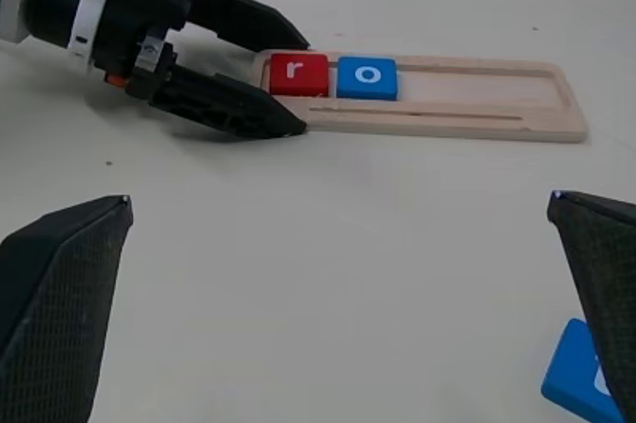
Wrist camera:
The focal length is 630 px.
the red block at [295, 73] how wide
[cm]
Answer:
3.1 cm.
gripper aperture needed for the blue block at [362, 76] in cm?
Answer:
3.1 cm.
Let me know the depth of the red block at [295, 73]. [cm]
Answer:
33.8 cm.
